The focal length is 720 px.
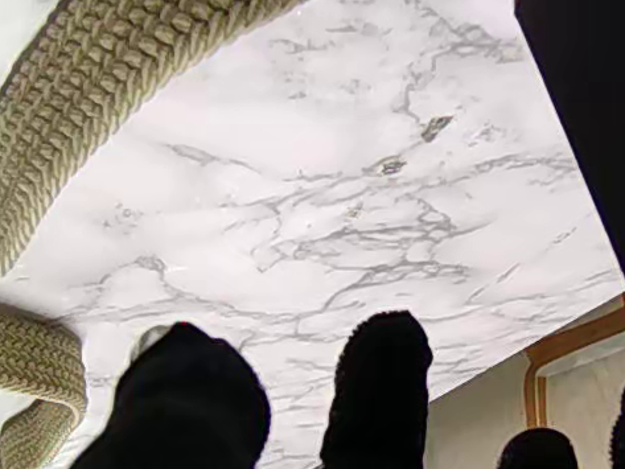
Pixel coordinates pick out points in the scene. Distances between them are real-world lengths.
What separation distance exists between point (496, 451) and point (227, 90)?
0.523 metres

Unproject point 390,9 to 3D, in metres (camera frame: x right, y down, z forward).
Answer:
(0.022, -0.060, 0.205)

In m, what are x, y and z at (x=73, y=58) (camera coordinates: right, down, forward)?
(-0.050, -0.037, 0.182)

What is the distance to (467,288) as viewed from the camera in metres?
0.406

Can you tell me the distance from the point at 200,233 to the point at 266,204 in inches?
1.13

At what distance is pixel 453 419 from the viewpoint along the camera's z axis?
0.698 m

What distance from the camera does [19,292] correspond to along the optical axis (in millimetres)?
299

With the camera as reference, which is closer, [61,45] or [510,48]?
[61,45]

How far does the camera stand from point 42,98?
191mm

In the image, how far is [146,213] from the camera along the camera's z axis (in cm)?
26.9

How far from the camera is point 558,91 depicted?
0.634 ft

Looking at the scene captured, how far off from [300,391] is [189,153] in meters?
0.291

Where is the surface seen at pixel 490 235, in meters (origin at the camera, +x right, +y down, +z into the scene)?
(0.088, 0.000, 0.351)

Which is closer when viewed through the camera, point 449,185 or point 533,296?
point 449,185

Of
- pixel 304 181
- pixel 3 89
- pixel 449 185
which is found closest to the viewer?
pixel 3 89

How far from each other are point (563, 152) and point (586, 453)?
37.8cm

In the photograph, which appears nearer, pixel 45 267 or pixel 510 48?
pixel 510 48

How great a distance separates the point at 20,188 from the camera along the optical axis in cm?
21.4

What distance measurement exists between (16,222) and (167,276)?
94 millimetres

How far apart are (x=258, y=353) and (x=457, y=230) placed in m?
0.144

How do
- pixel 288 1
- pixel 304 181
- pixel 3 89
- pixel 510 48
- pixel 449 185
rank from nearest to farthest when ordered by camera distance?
pixel 288 1 → pixel 3 89 → pixel 510 48 → pixel 304 181 → pixel 449 185

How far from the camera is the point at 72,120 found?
19.1cm

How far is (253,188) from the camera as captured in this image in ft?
0.882
